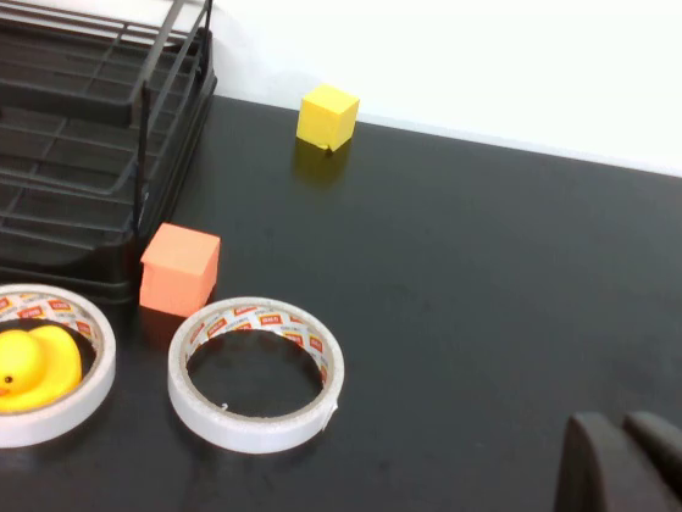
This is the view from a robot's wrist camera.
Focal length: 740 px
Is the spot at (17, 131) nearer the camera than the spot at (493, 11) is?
yes
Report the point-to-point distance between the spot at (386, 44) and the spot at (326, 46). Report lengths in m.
~0.053 m
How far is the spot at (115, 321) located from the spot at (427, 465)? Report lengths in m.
~0.194 m
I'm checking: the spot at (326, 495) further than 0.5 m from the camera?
no
